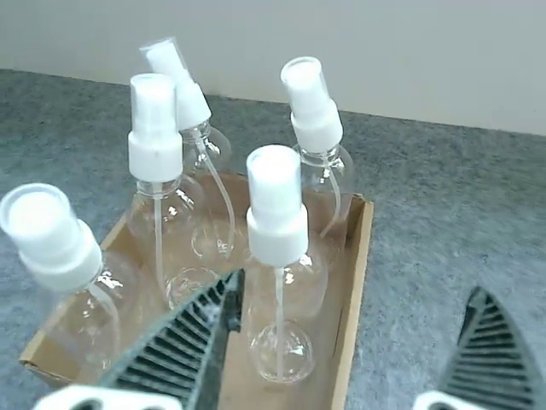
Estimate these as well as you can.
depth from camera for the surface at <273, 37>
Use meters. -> 0.363m.
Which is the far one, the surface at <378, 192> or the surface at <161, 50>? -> The surface at <378, 192>.
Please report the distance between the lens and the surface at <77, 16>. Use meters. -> 0.398m.
